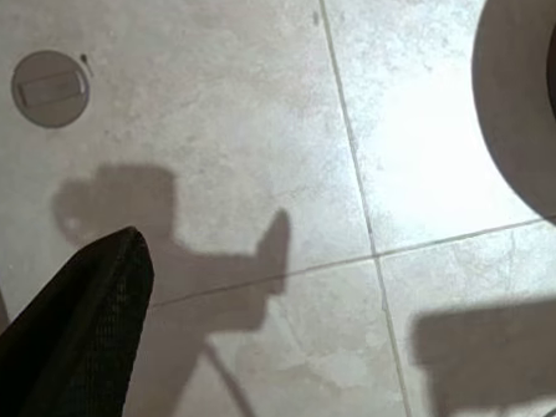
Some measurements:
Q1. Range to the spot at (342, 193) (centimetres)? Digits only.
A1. 67.1

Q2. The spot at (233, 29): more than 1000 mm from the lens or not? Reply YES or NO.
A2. NO

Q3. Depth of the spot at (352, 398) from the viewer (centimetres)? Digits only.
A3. 68.0

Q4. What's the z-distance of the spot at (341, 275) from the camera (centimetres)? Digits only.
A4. 67.5

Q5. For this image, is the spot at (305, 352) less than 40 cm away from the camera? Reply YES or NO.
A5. NO

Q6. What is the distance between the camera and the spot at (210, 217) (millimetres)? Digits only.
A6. 676

